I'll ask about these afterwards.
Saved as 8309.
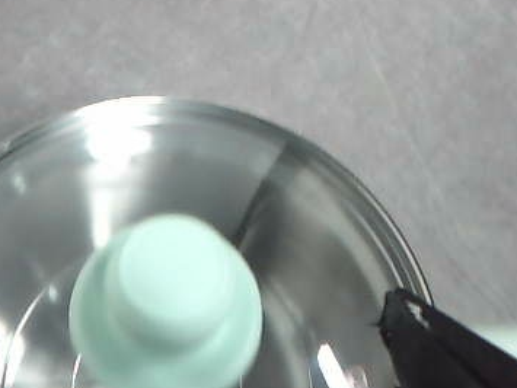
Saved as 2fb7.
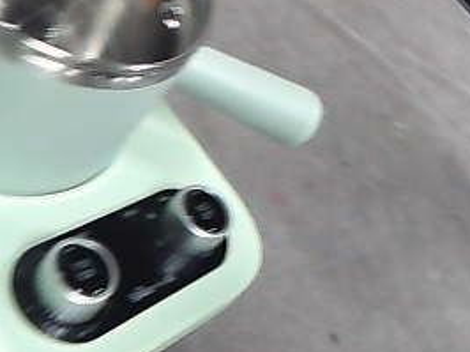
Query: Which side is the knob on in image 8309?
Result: Left.
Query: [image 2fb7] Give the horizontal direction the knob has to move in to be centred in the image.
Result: Right.
